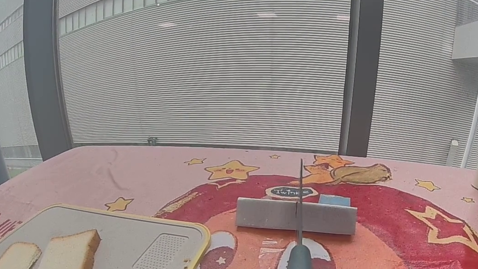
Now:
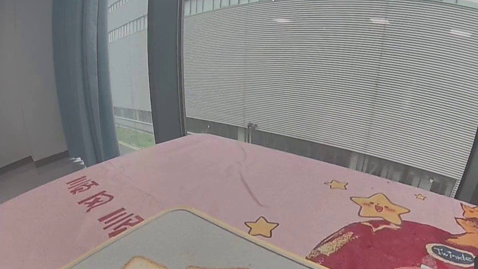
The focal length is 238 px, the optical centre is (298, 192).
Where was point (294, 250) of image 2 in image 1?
[141, 213]
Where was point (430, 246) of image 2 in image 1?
[270, 189]
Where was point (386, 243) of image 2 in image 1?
[227, 194]
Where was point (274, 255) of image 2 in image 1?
[123, 220]
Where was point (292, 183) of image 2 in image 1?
[154, 167]
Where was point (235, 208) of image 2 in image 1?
[99, 196]
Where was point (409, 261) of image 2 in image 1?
hidden
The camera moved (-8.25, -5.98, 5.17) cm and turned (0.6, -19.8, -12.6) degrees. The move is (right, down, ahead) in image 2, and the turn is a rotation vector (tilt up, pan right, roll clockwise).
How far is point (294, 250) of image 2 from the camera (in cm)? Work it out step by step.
In image 1: (141, 213)
Lens distortion: too large to triangulate
Estimated depth ≈ 23.4 cm
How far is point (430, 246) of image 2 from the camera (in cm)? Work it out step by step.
In image 1: (270, 189)
Lens distortion: too large to triangulate
Estimated depth ≈ 25.3 cm
